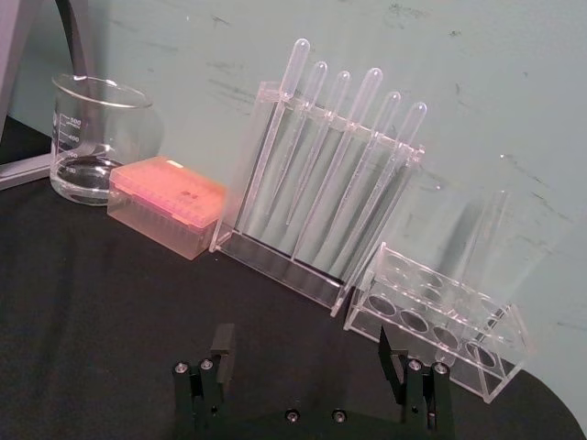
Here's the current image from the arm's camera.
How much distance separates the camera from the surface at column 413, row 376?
13.3 cm.

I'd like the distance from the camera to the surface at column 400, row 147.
34.1 cm.

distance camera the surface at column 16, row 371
21.9 cm.

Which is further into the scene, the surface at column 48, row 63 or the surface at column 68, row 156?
The surface at column 48, row 63.

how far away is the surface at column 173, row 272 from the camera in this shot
34.6 cm.

